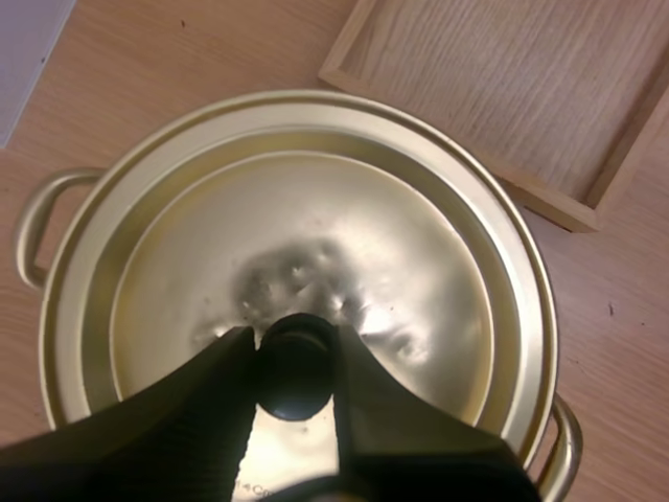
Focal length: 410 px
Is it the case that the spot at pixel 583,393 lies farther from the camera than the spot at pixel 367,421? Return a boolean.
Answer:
true
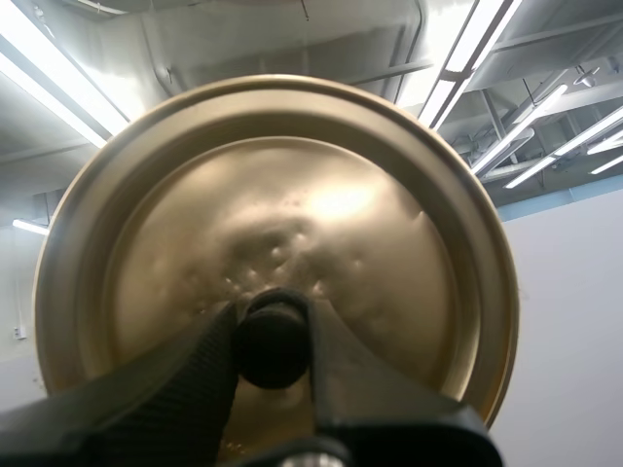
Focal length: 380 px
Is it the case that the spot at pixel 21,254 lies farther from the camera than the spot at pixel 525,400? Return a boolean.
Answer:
true
